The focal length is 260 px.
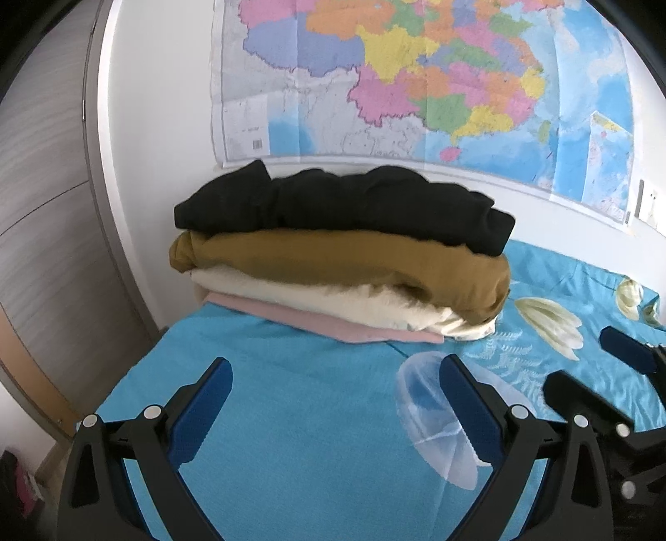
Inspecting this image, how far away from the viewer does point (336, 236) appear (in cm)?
24.8

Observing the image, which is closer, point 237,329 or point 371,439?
point 371,439

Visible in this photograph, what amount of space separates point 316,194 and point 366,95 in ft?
0.877

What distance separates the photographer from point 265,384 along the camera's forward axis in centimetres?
22.9

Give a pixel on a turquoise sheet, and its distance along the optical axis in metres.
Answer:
(291, 416), 0.200 metres

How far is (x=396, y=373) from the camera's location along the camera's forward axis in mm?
230

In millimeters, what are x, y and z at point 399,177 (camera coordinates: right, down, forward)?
(69, -117, 258)

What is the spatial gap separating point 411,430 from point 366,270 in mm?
147

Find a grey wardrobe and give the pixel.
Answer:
[45,208]

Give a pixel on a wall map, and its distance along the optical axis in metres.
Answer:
(416,83), 0.308 metres

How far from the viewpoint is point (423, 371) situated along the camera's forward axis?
228mm

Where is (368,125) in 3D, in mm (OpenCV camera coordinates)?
(57, -277, 385)

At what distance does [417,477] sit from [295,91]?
1.922 ft

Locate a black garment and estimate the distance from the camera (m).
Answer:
(345,204), 0.237 m

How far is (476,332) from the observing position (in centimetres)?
24.0

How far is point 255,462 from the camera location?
0.162m

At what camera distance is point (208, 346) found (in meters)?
0.272

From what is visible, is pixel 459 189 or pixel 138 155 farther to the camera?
pixel 138 155

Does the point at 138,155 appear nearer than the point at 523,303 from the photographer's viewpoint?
No

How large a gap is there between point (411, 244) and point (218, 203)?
9.49 inches

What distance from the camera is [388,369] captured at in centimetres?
23.5
